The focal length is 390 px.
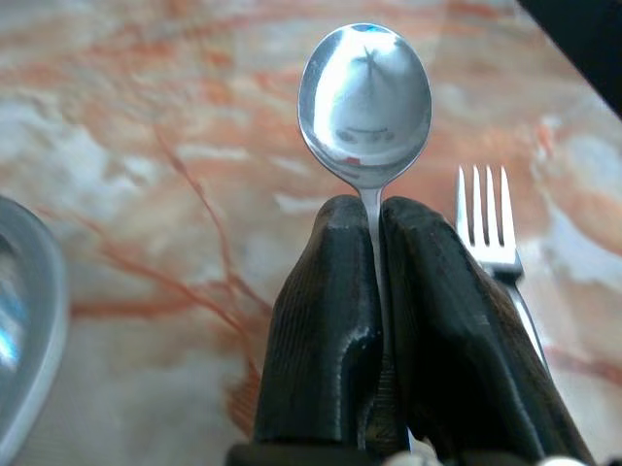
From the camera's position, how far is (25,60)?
0.868 ft

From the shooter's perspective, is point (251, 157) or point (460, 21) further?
point (460, 21)

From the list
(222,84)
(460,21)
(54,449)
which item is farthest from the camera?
(460,21)

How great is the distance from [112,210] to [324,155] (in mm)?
99

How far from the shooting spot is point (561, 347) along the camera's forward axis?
12.7cm

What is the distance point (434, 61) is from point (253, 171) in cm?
17.5

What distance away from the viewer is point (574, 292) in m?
0.142

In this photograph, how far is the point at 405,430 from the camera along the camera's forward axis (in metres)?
0.066

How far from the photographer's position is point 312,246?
7.4 cm

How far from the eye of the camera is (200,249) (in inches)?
6.01

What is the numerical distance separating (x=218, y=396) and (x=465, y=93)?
226 millimetres

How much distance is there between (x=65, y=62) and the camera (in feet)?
0.866

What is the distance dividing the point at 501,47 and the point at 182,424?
1.089 feet

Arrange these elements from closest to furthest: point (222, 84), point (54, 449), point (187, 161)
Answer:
1. point (54, 449)
2. point (187, 161)
3. point (222, 84)

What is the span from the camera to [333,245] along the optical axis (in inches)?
2.67

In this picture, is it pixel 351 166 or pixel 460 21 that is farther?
pixel 460 21

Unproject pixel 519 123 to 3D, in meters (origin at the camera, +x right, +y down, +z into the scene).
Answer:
(0.119, -0.059, 0.224)

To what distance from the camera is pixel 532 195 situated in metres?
0.178

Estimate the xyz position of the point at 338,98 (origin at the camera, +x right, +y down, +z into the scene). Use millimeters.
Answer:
(8, -39, 118)

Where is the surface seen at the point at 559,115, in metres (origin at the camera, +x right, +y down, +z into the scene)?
(0.147, -0.067, 0.232)

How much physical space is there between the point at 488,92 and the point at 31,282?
0.848ft

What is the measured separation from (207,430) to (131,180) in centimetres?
11.9

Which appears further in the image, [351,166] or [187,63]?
[187,63]
